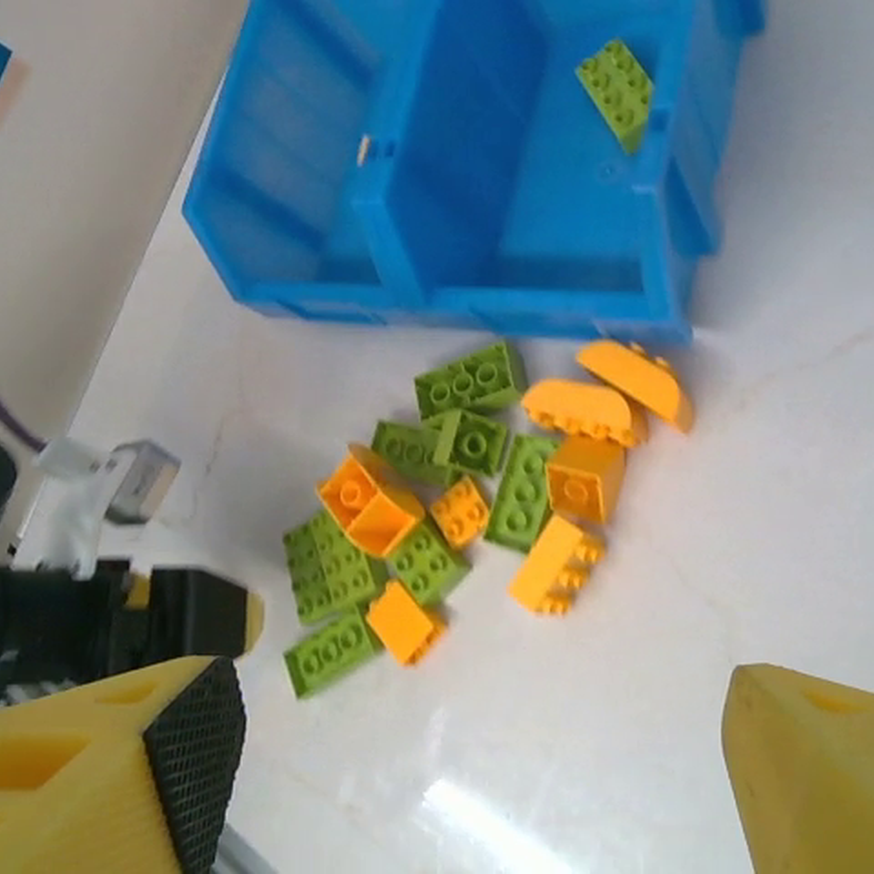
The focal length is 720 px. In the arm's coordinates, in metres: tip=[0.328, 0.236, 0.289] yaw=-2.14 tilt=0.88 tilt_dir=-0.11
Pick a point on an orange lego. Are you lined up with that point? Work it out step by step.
Orange lego: pixel (572, 408)
Going straight down, the gripper lands at: (762, 668)
Offset right in the image ≈ -0.076 m
Offset up in the image ≈ 0.127 m
Image right, in the arm's axes = (cos(yaw), sin(yaw)) = (cos(-2.14), sin(-2.14)) = (-0.539, -0.842)
Image up, in the arm's axes = (-sin(yaw), cos(yaw)) = (0.842, -0.539)
Move = offset right · image right + offset up · image up = -0.076 · (-0.539, -0.842) + 0.127 · (0.842, -0.539) = (0.148, -0.004) m
New position = tip + move = (0.328, 0.236) + (0.148, -0.004) = (0.476, 0.232) m
Distance to move = √(0.148² + (-0.004)²) = 0.148 m
Lined up (within 0.02 m)? 0.148 ≥ 0.02, so no
